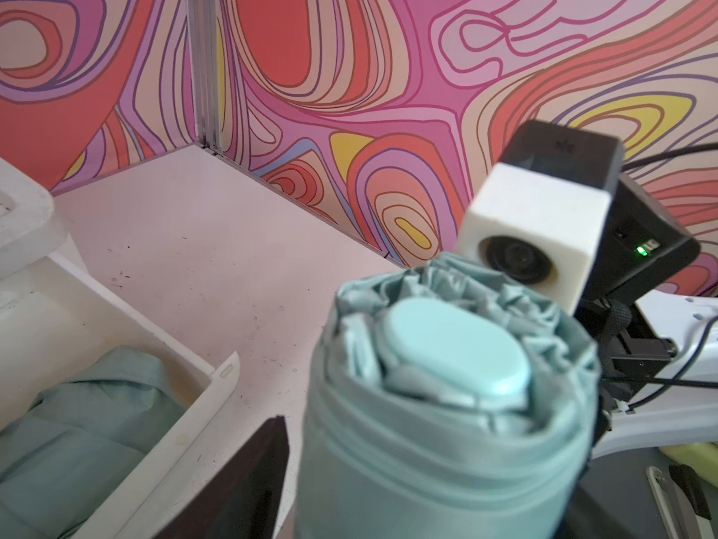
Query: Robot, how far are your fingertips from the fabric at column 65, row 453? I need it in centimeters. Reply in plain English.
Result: Distance from the fingertips to the fabric at column 65, row 453: 16.9cm.
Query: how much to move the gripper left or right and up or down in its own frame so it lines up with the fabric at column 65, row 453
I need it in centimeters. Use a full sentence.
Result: Go 15.8cm left and 5.5cm down.
